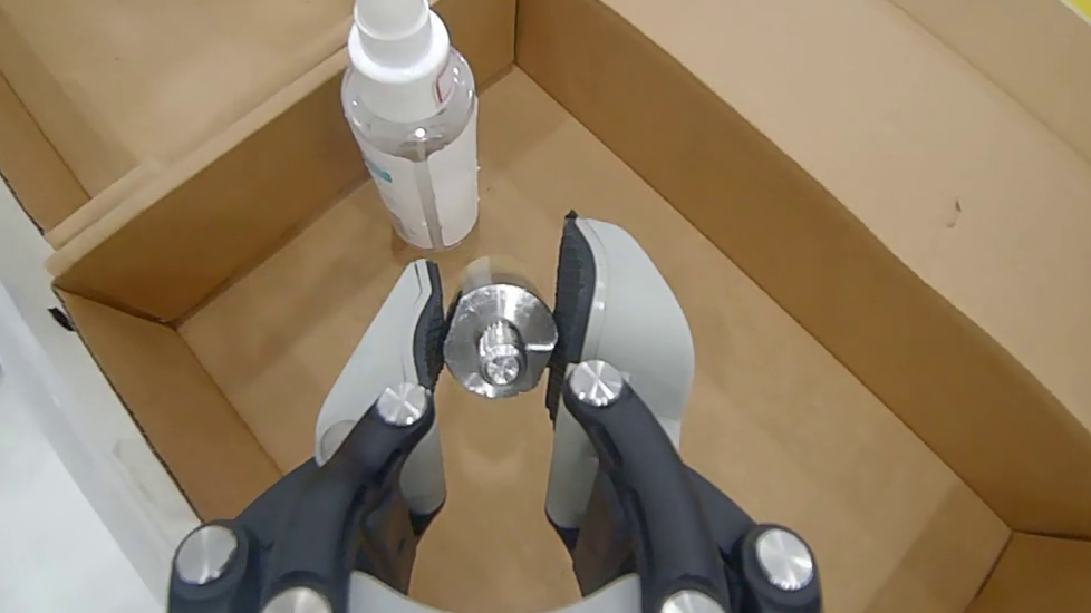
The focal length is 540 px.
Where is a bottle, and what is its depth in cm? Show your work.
Location: (406, 107)
Edge pixels: (346, 120), (468, 66)
Size in the image = √((468 - 346)² + (120 - 66)²) = 133 px
Physical size ≈ 3.9 cm
Depth = focal length · physical size / size in the image = 540 · 3.9 / 133 = 15.8 cm
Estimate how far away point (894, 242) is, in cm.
17.9
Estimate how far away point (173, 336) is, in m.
0.220
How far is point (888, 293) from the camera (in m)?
0.189
